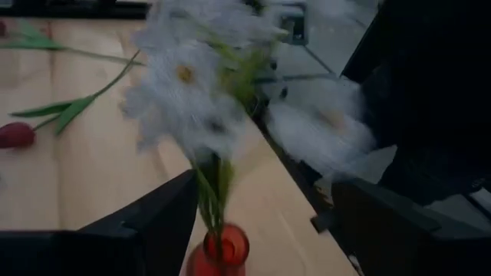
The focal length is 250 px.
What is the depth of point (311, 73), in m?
2.672
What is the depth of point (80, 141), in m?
0.390
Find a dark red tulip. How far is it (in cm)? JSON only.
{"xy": [18, 134], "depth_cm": 35.0}
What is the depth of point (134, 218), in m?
0.064
